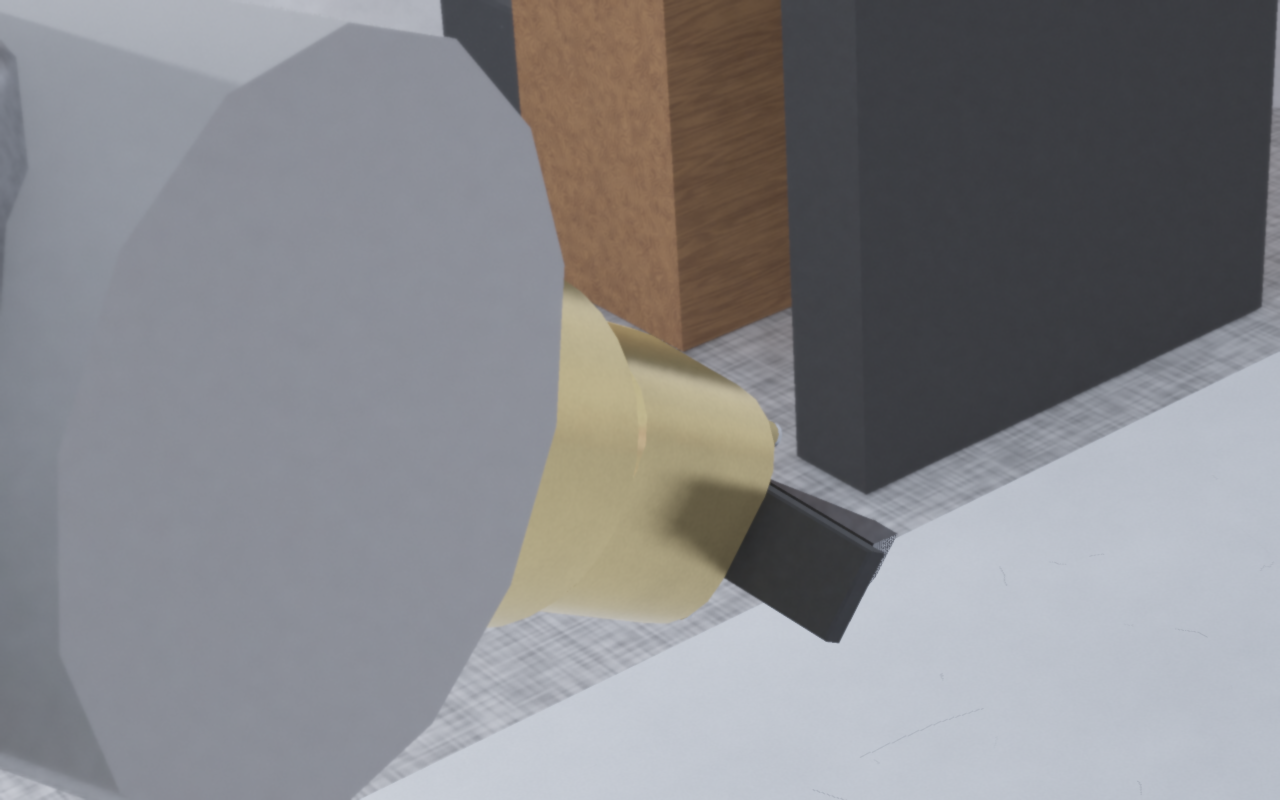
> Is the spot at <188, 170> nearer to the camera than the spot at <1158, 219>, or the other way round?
It looks like the spot at <188, 170> is nearer.
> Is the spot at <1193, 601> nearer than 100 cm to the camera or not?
Yes
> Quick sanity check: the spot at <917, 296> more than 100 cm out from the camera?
Yes
